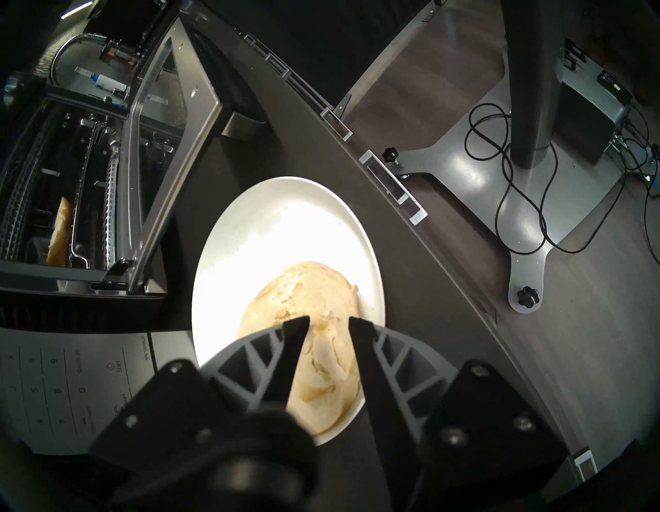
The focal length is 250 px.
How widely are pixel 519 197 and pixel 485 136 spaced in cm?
25.2

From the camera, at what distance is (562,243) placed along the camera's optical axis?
661mm

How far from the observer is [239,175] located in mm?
242

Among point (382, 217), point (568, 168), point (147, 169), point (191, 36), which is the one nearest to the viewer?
point (382, 217)

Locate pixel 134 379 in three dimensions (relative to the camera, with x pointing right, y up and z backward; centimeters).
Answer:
(-14.0, -9.0, -15.7)

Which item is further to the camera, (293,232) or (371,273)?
(293,232)

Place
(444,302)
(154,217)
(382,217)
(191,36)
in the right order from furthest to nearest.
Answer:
(191,36), (154,217), (382,217), (444,302)

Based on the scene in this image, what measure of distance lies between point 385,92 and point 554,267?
3.420ft

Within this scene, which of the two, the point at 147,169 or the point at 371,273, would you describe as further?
the point at 147,169

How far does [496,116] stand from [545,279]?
0.575 m

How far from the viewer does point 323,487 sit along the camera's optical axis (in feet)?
0.471

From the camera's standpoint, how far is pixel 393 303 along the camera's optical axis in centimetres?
13.8

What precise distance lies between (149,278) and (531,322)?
95.0 cm

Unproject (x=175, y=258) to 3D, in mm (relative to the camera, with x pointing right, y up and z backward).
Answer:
(-190, -5, -298)

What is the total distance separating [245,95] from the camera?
0.670 feet

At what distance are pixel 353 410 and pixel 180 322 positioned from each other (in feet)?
0.745

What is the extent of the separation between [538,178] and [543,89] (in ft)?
1.258

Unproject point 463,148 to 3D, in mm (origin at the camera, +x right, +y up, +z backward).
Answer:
(483, 380, -842)

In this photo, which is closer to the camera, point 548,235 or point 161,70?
point 161,70

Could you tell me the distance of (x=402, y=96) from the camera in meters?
1.092

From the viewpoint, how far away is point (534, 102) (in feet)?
1.462

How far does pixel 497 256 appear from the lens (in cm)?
77.9

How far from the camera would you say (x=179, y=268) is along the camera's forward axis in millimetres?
287
